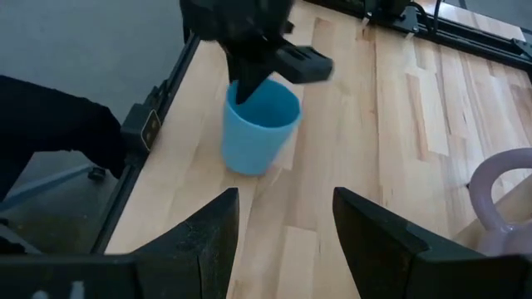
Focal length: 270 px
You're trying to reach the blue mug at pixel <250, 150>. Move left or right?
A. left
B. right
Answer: A.
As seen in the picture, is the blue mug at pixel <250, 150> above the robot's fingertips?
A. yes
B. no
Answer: A.
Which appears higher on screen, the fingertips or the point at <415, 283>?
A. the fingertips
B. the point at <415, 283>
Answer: A.
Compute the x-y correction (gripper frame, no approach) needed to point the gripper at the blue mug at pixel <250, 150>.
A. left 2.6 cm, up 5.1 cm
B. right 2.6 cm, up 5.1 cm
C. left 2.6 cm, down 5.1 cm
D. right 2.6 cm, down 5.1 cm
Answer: C.
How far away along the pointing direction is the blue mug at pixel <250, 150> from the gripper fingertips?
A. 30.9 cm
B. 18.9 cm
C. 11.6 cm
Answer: B.
